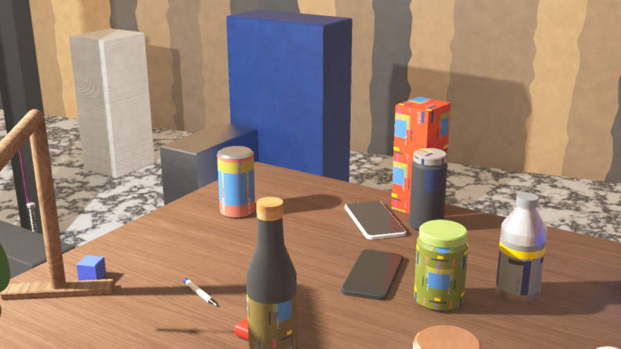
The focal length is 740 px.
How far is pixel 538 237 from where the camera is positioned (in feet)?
3.438

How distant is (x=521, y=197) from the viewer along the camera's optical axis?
1.053m

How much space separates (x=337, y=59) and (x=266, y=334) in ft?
5.287

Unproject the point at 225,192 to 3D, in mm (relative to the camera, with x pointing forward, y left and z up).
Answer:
(1354, 155, -32)

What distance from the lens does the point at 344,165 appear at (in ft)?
8.409

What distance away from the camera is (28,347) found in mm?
979

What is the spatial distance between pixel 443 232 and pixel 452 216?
0.348 m

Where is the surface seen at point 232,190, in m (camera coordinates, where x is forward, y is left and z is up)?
(1.347, 0.141, -0.028)

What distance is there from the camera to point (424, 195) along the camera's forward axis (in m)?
1.286

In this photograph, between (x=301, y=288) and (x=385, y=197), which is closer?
(x=301, y=288)

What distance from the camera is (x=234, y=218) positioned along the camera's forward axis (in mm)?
1370

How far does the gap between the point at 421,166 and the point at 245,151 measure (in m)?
0.318

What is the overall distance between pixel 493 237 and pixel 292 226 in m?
0.355

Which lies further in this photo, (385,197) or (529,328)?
(385,197)

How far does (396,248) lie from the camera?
49.32 inches

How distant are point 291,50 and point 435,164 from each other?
118.9 centimetres

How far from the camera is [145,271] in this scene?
1.180 m

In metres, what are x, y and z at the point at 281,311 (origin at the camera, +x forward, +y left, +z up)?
(0.867, 0.034, -0.160)

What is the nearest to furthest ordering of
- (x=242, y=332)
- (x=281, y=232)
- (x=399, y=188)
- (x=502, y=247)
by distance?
(x=281, y=232) < (x=242, y=332) < (x=502, y=247) < (x=399, y=188)

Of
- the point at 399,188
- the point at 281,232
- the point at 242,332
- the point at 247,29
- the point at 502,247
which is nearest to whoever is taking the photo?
the point at 281,232

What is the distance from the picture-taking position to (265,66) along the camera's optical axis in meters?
2.434

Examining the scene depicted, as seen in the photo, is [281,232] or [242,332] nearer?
[281,232]

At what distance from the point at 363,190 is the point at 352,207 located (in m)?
0.112
